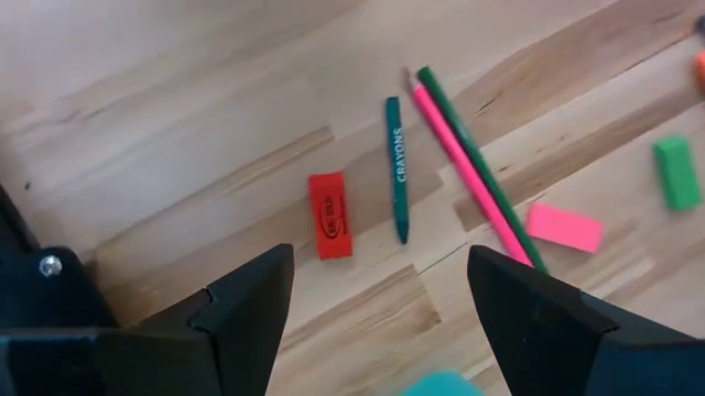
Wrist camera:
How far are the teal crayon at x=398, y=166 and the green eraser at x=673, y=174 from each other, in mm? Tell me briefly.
~192 millimeters
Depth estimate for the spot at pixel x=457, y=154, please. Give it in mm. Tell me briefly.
222 millimeters.
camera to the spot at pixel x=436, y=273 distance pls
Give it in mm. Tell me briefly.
About 228 millimeters.
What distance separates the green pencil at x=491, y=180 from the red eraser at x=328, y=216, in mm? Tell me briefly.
About 106 millimeters, straight-line.
